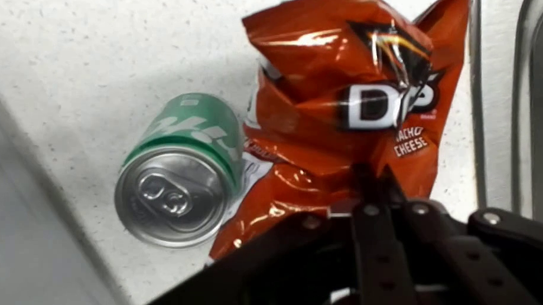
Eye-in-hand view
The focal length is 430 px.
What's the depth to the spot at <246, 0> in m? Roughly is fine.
approximately 0.27 metres

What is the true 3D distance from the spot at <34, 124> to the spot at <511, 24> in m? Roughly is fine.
approximately 0.33 metres

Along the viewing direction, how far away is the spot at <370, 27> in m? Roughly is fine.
approximately 0.14 metres

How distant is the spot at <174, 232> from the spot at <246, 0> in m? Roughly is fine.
approximately 0.15 metres

